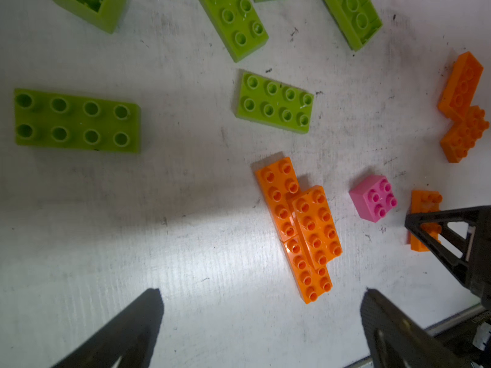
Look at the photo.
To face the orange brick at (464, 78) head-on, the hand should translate 22.4 centimetres right and 8.3 centimetres up.
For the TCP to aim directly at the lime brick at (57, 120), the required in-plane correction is 12.3 centimetres left and 6.4 centimetres up.
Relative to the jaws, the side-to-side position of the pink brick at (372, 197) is 10.1 centimetres right.
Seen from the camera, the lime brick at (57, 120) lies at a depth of 12.3 centimetres.
